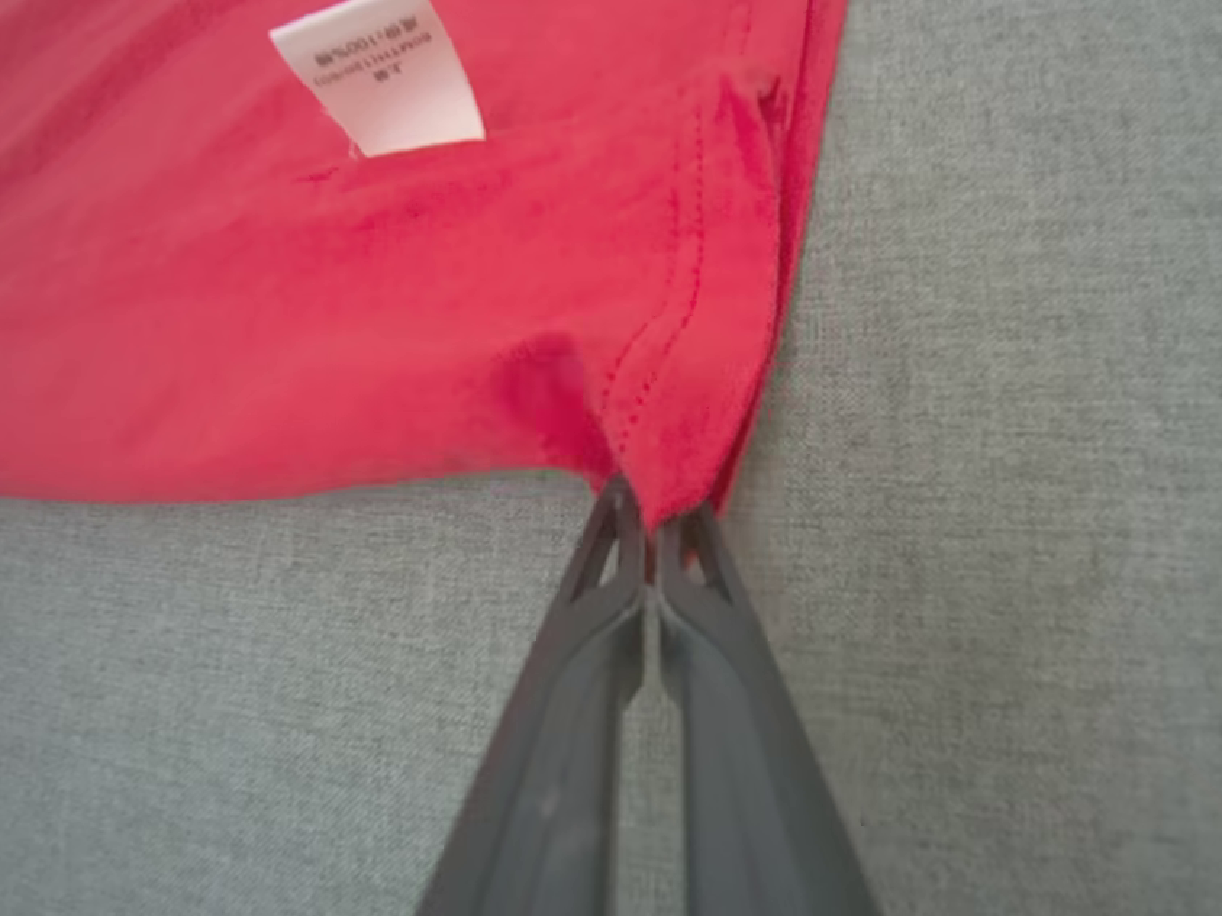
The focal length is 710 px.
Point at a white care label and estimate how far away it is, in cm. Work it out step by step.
Location: (381, 65)
Opposite edges: (346, 1), (405, 149)
Size in pixels = √((405 − 346)² + (149 − 1)²) = 159 px
Actual size ≈ 3.0 cm
Depth = focal length × actual size / size in pixels = 710 × 3.0 / 159 = 13.4 cm
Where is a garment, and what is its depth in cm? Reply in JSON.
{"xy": [257, 292], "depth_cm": 14.9}
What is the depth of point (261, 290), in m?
0.148
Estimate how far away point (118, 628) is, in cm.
13.8
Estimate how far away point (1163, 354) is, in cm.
9.9
